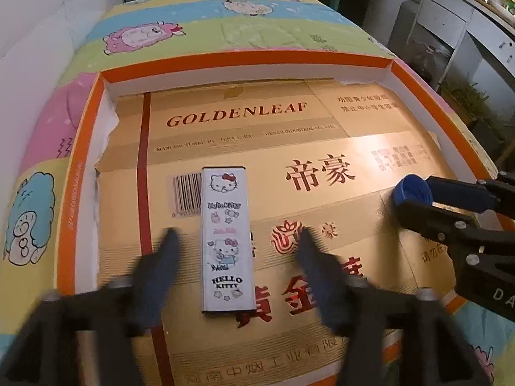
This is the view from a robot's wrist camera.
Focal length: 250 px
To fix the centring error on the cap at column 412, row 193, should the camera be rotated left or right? Right
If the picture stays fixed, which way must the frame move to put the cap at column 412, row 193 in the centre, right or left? Right
